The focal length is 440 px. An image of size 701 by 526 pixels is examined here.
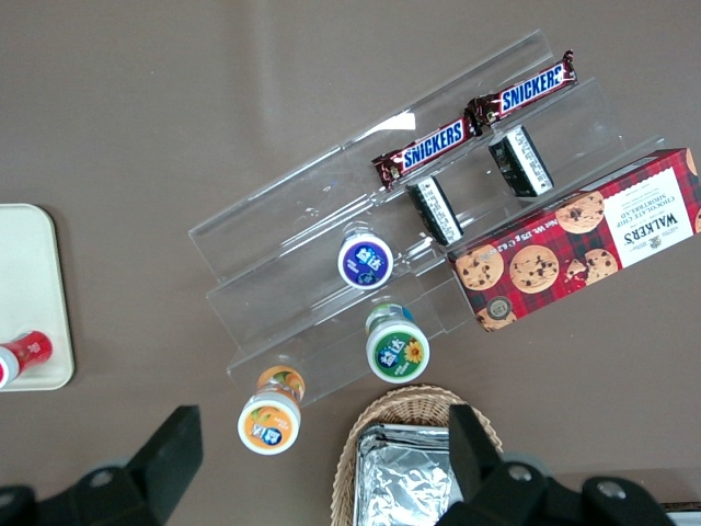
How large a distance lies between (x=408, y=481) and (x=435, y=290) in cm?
27.3

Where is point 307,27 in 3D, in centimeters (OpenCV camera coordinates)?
(-6.1, -28.5, 53.7)

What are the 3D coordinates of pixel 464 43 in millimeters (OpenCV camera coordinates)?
(133, -268, 540)

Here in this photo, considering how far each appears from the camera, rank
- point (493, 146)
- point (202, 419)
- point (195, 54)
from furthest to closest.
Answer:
point (202, 419), point (195, 54), point (493, 146)

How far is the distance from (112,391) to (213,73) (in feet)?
1.49

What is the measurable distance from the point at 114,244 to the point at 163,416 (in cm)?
25.2

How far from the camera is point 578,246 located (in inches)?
15.88

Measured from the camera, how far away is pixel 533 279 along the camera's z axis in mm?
413

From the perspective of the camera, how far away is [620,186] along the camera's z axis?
0.40 m

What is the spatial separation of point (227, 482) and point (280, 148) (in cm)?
48.3

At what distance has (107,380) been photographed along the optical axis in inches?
24.08

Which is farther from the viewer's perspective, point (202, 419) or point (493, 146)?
point (202, 419)

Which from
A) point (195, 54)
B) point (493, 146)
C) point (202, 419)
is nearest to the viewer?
point (493, 146)

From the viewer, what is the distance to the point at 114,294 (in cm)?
58.8

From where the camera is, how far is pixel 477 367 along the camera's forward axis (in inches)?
24.03

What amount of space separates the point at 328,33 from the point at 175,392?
52.2 centimetres

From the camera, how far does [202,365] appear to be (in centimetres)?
60.8

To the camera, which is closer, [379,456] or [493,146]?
[493,146]

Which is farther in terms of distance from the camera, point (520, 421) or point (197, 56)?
point (520, 421)

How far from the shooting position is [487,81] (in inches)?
21.45

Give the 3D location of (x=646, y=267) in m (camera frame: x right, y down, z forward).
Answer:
(0.392, 0.011, 0.593)

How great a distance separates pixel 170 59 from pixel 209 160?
0.420 ft

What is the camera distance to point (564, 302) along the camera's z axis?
0.60 metres
